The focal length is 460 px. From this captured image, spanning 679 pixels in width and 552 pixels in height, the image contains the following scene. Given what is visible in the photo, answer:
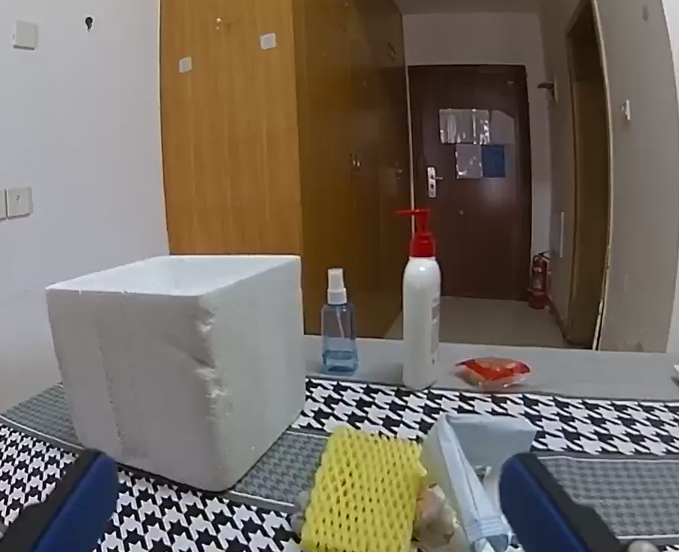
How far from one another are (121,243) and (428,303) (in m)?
1.36

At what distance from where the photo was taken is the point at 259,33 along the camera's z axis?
150.5 cm

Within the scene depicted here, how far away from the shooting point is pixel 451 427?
0.888 feet

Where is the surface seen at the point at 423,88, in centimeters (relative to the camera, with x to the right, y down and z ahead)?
(74.7, -164.6, 375.6)

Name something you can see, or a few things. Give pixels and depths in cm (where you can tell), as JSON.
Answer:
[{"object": "white foam box", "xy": [176, 363], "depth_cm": 30.6}, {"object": "yellow foam net", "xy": [364, 506]}]

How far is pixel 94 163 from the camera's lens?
1.36m

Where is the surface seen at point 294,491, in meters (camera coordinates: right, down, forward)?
(-0.034, 0.166, 0.328)

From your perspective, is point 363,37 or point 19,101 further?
point 363,37

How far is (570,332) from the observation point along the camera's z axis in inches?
106.59

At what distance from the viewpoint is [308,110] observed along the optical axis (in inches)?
64.27

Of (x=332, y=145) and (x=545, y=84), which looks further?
(x=545, y=84)

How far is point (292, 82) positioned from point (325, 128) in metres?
0.33

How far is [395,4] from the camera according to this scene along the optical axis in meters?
3.42

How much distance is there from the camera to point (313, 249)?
1.73m

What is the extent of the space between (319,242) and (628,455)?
1.53 m

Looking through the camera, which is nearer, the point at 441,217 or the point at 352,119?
the point at 352,119

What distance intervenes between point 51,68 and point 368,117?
173.4cm

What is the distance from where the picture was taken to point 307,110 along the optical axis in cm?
161.6
